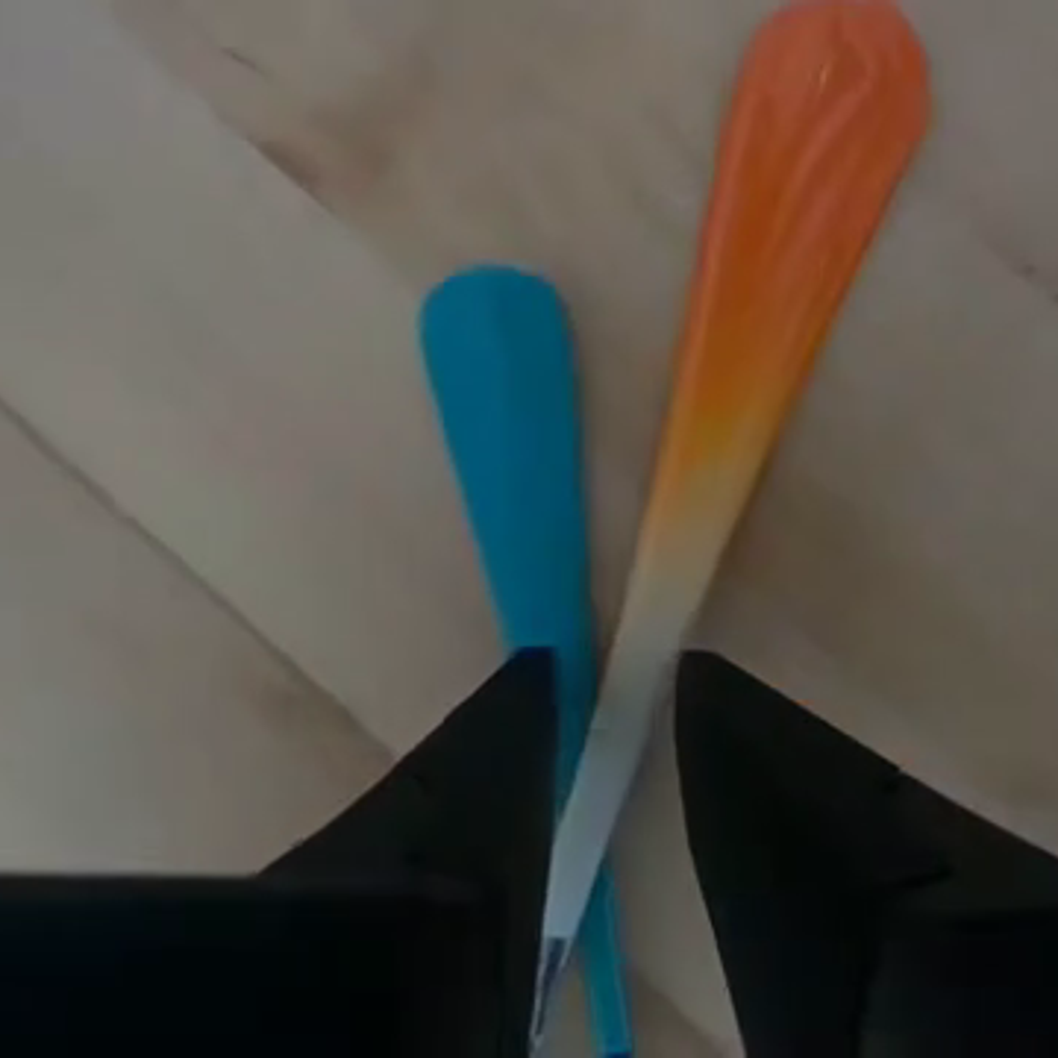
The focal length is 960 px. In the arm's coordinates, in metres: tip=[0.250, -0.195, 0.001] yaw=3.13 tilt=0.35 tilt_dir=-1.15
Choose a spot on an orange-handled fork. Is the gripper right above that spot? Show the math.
Orange-handled fork: at (777, 280)
Going straight down, the gripper lands at: (636, 690)
Error right in the picture ~ 0.016 m
Error up in the picture ~ 0.049 m
Picture right, in the arm's axes = (cos(yaw), sin(yaw)) = (cos(3.13), sin(3.13)) = (-1.000, 0.012)
Picture up, in the arm's axes = (-sin(yaw), cos(yaw)) = (-0.012, -1.000)
Move = error right * picture right + error up * picture up = 0.016 * (-1.000, 0.012) + 0.049 * (-0.012, -1.000) = (-0.017, -0.049) m
New position = tip + move = (0.250, -0.195) + (-0.017, -0.049) = (0.233, -0.244) m
Distance to move = sqrt((-0.017)**2 + (-0.049)**2) = 0.052 m
Lined up (within 0.02 m)? 0.052 >= 0.02, so no
